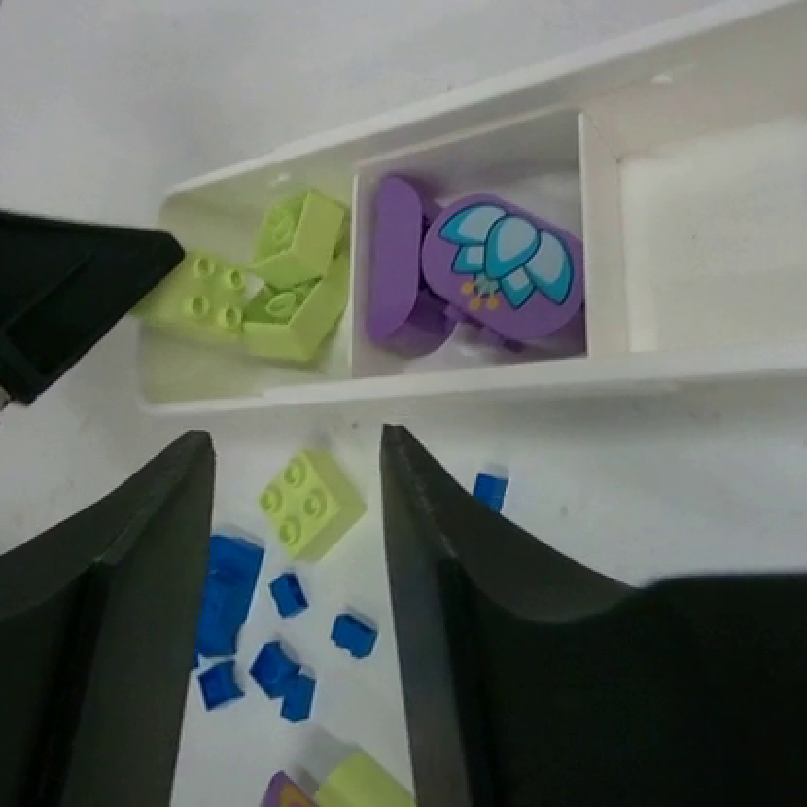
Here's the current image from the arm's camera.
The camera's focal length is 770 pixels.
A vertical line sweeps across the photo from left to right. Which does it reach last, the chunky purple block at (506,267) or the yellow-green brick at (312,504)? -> The chunky purple block.
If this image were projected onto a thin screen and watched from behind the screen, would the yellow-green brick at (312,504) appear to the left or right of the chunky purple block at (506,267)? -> Right.
